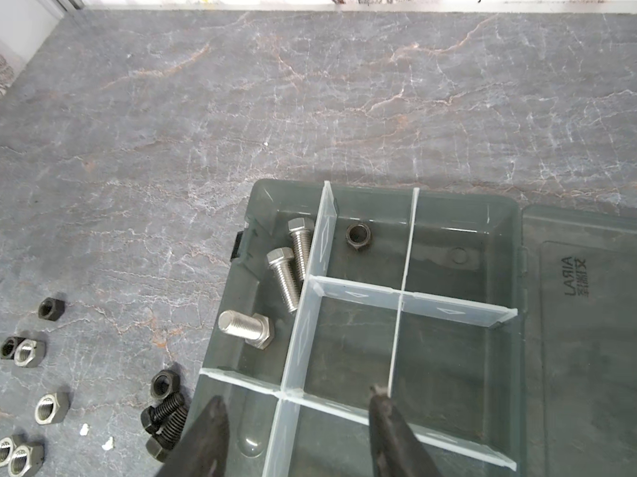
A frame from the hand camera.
side-to-side offset of the lid at 615,352 from fingertips
[1] right 206 millimeters
[2] left 206 millimeters

1

Work out how far left or right the black nut at 50,309 is from the claw.
[1] left 261 millimeters
[2] right 261 millimeters

1

By how much should the gripper move forward to bring its tips level with the lid at 615,352?
[1] 138 millimeters
[2] 59 millimeters
[3] 90 millimeters

3

Tell me how far into the scene the black nut at 50,309 sits, measured from the camera.
[1] 342 millimeters
[2] 533 millimeters

1

